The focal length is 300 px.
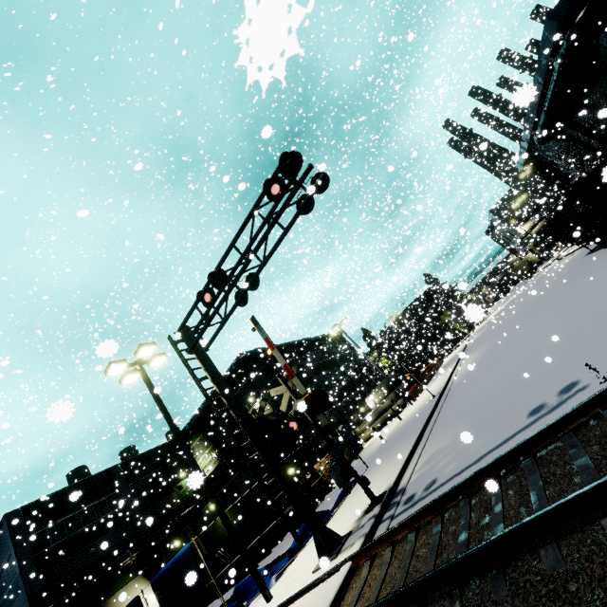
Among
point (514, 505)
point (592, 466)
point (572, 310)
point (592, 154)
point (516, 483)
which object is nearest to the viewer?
point (592, 466)

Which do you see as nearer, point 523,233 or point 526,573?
point 526,573

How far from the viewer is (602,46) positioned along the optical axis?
17.0 meters

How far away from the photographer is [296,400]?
10805 millimetres

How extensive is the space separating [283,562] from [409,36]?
1713 cm

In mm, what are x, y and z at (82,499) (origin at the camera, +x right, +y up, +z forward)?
(-20764, -18442, 28578)

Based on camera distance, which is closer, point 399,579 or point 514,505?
point 514,505

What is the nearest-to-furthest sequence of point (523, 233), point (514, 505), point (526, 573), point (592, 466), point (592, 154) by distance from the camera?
point (526, 573)
point (592, 466)
point (514, 505)
point (592, 154)
point (523, 233)

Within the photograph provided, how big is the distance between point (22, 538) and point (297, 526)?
29.9 meters

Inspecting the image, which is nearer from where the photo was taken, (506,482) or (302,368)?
(506,482)

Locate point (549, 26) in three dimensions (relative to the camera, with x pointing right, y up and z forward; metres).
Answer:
(13.52, 15.24, 16.67)

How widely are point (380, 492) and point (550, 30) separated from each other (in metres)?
25.1

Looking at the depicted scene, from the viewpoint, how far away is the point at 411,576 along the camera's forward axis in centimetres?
503

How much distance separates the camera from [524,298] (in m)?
34.7

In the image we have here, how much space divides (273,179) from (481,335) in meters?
37.4

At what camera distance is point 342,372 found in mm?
43531

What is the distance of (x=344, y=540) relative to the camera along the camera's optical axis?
859 cm

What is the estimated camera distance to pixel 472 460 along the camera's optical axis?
7344 millimetres

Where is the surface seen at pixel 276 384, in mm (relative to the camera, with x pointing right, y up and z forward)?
(-2889, -8667, 32438)

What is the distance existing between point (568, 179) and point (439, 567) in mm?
41142

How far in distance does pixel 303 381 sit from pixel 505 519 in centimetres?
714

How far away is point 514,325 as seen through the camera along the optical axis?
21.6 m

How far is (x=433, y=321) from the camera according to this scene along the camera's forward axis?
206 feet
